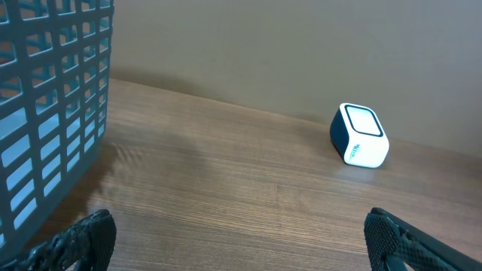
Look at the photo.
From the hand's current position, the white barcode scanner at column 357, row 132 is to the right.
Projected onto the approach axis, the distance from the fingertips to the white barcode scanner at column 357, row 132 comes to 35.8 centimeters.
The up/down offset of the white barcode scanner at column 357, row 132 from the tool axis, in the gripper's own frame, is 13.0 centimeters down.
